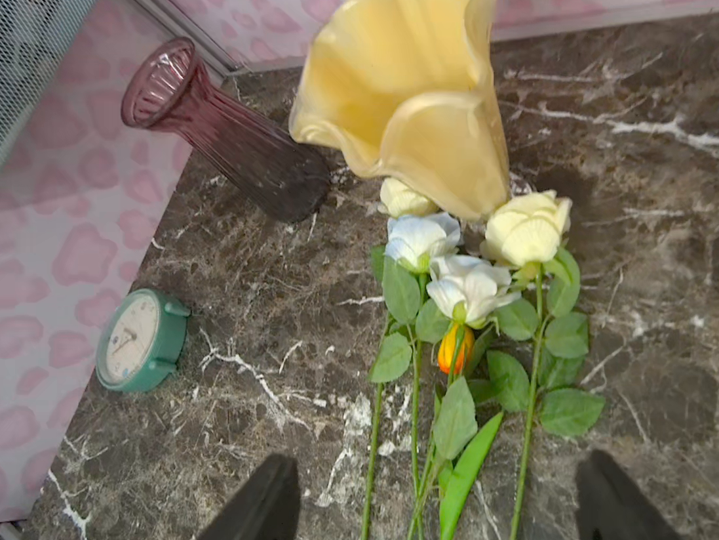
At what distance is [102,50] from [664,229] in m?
0.802

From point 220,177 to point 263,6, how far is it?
0.858ft

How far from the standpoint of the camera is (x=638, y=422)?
321mm

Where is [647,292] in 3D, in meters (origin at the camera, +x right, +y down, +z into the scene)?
(0.242, 0.019, 0.339)

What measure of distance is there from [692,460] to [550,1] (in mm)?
461

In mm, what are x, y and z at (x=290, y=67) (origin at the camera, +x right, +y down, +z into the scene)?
(-112, -321, 747)

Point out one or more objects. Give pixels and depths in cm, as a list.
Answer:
- table [691, 378]: 30.7 cm

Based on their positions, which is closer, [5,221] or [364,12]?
[364,12]

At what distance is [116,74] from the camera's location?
73.8cm

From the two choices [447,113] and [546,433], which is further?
[546,433]

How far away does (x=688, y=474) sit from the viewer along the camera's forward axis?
29.4 cm

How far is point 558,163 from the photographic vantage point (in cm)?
41.6

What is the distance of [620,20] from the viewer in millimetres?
420

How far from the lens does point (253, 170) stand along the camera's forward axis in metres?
0.526

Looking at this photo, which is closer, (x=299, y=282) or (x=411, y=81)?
(x=411, y=81)

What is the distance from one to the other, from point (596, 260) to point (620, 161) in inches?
3.77

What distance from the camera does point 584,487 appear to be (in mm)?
88

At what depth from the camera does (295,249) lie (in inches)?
23.10
